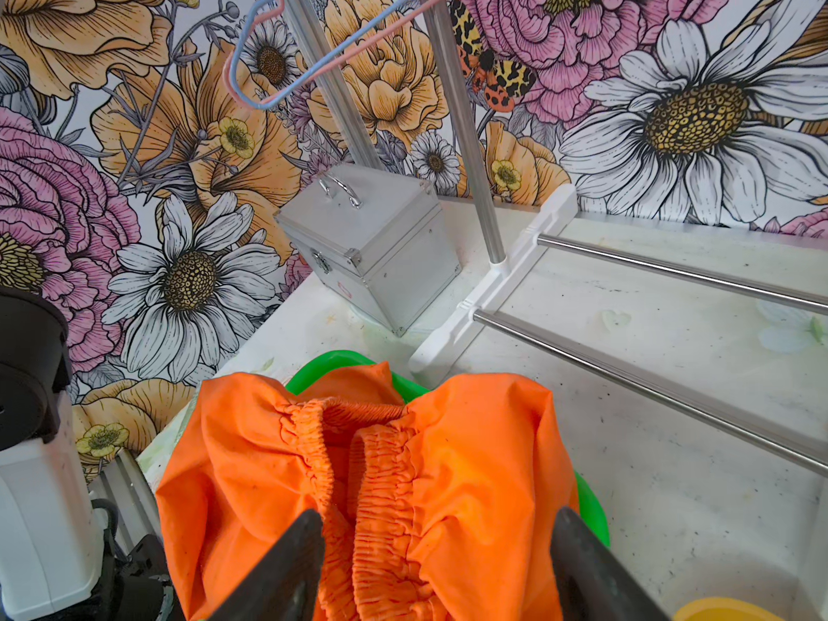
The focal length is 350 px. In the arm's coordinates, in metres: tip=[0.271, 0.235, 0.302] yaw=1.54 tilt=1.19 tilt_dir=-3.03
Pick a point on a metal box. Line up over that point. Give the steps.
Metal box: pixel (378, 249)
Going straight down, the gripper lands at: (519, 583)
Error right in the image ≈ -0.138 m
Error up in the image ≈ 0.342 m
Image right, in the arm's axes = (cos(yaw), sin(yaw)) = (cos(1.54), sin(1.54)) = (0.031, 1.000)
Image up, in the arm's axes = (-sin(yaw), cos(yaw)) = (-1.000, 0.031)
Move = error right × image right + error up × image up = -0.138 × (0.031, 1.000) + 0.342 × (-1.000, 0.031) = (-0.346, -0.127) m
New position = tip + move = (0.271, 0.235) + (-0.346, -0.127) = (-0.075, 0.108) m
Length of the move = √((-0.346)² + (-0.127)²) = 0.369 m
Lined up to begin with (within 0.02 m)? 0.369 ≥ 0.02, so no
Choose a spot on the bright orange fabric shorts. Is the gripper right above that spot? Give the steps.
Bright orange fabric shorts: pixel (436, 484)
Going straight down, the gripper lands at: (519, 583)
Error right in the image ≈ -0.057 m
Error up in the image ≈ 0.060 m
Image right, in the arm's axes = (cos(yaw), sin(yaw)) = (cos(1.54), sin(1.54)) = (0.031, 1.000)
Image up, in the arm's axes = (-sin(yaw), cos(yaw)) = (-1.000, 0.031)
Move = error right × image right + error up × image up = -0.057 × (0.031, 1.000) + 0.060 × (-1.000, 0.031) = (-0.062, -0.055) m
New position = tip + move = (0.271, 0.235) + (-0.062, -0.055) = (0.209, 0.180) m
Length of the move = √((-0.062)² + (-0.055)²) = 0.083 m
Lined up (within 0.02 m)? 0.083 ≥ 0.02, so no
